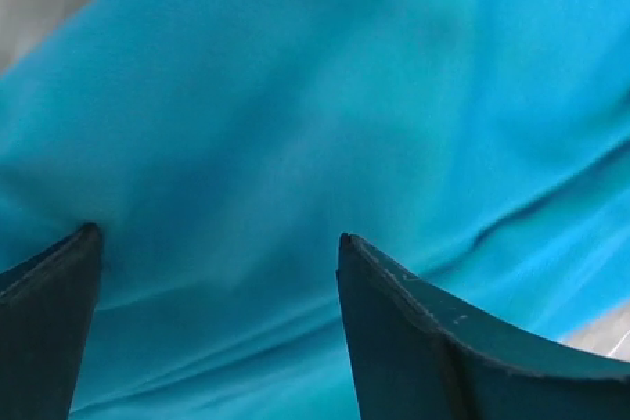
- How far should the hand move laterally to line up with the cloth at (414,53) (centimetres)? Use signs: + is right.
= 6
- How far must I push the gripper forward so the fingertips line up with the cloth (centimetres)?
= 5
